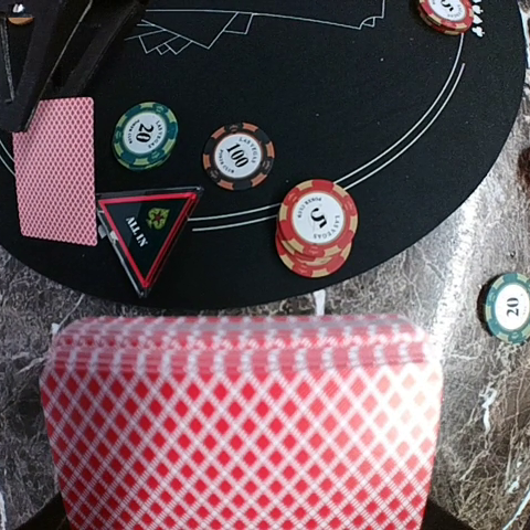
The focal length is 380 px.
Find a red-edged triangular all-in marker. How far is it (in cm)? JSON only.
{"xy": [142, 221], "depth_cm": 21.1}
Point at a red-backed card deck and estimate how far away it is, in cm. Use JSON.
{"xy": [292, 422], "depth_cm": 5.0}
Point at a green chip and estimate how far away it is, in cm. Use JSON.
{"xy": [512, 303], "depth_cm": 17.5}
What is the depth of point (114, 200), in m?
0.21
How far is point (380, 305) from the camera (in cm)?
19.5
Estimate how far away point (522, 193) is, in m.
0.18
